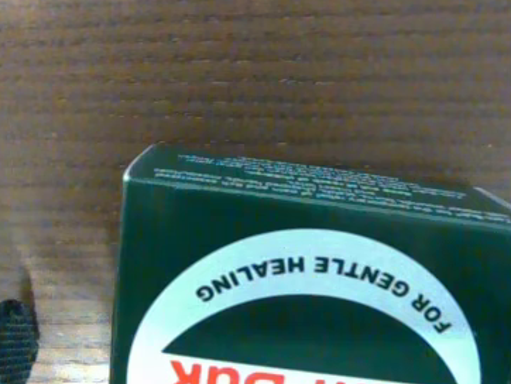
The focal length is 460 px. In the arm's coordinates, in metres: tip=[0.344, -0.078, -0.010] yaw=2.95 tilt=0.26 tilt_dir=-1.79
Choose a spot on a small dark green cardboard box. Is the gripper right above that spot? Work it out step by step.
Small dark green cardboard box: pixel (325, 285)
Where the gripper would land: (231, 323)
Gap right in the image ≈ 0.014 m
Gap up in the image ≈ 0.021 m
Image right, in the arm's axes = (cos(yaw), sin(yaw)) = (cos(2.95), sin(2.95)) = (-0.982, 0.190)
Image up, in the arm's axes = (-sin(yaw), cos(yaw)) = (-0.190, -0.982)
Move = gap right · image right + gap up · image up = 0.014 · (-0.982, 0.190) + 0.021 · (-0.190, -0.982) = (-0.018, -0.018) m
New position = tip + move = (0.344, -0.078) + (-0.018, -0.018) = (0.326, -0.096) m
Length of the move = √((-0.018)² + (-0.018)²) = 0.025 m
Lined up (within 0.02 m)? 0.025 ≥ 0.02, so no
